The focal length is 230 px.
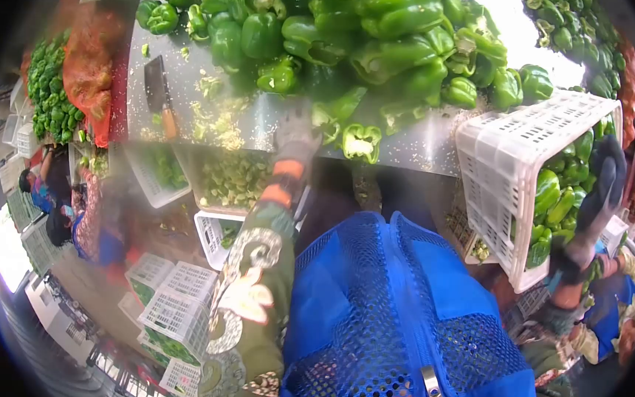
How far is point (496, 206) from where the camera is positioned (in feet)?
1.232

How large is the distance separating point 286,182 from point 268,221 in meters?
0.081

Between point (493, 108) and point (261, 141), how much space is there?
607mm

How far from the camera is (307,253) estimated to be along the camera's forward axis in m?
0.398

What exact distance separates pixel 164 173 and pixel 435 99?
3.754 ft

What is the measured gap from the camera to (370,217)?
33.0 centimetres

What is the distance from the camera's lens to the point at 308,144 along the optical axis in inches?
16.37

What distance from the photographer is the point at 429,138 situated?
19.04 inches

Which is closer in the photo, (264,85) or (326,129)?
(264,85)

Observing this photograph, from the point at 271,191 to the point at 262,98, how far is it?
0.816 feet

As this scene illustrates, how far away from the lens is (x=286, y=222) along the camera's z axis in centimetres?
34.3

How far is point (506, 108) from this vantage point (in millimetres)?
383

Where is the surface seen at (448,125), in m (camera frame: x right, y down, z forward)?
(0.320, -0.175, 0.467)

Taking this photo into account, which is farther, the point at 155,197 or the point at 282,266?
the point at 155,197

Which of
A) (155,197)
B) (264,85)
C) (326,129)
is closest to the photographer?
(264,85)

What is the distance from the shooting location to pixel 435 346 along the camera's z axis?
0.418 ft

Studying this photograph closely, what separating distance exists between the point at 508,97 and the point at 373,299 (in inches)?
21.28

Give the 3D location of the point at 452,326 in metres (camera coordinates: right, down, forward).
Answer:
(0.130, 0.129, 0.168)

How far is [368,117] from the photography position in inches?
20.45

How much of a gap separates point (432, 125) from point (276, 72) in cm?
37.2

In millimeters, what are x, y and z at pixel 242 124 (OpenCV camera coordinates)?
(-184, -176, 506)

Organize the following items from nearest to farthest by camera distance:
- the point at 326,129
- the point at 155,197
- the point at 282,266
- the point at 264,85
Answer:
the point at 282,266
the point at 264,85
the point at 326,129
the point at 155,197
